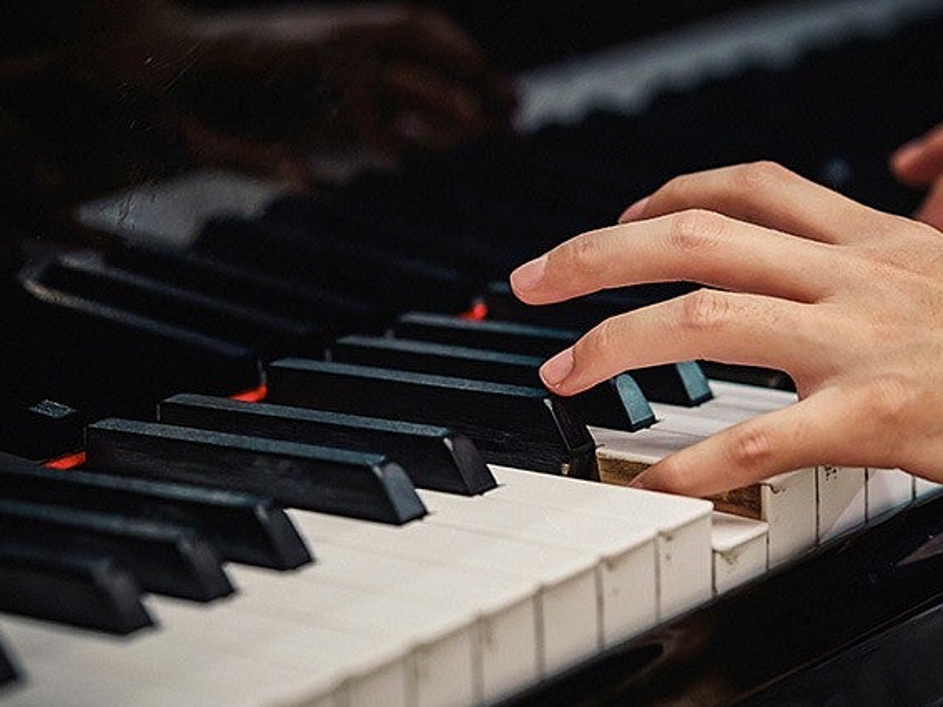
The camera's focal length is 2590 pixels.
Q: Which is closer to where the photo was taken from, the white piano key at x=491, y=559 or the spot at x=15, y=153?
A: The white piano key at x=491, y=559
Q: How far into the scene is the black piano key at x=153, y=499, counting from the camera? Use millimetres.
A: 580 millimetres
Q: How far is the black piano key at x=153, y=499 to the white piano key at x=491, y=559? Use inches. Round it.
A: 3 inches
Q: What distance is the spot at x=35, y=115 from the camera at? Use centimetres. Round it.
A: 66 centimetres
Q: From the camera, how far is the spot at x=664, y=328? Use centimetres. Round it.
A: 63 centimetres
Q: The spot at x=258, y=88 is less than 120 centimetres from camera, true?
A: Yes
